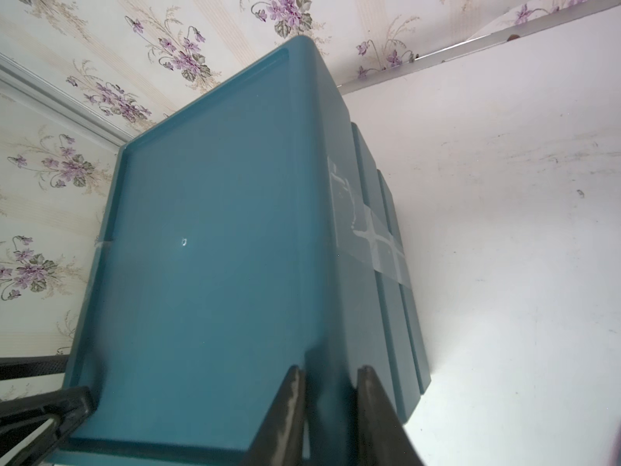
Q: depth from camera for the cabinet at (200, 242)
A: About 16.4 cm.
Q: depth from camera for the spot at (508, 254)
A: About 26.0 cm.
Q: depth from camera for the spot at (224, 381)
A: About 12.9 cm.
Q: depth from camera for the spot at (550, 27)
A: About 31.1 cm.
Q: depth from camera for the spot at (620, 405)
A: About 19.5 cm.
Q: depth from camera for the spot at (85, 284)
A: About 61.0 cm.
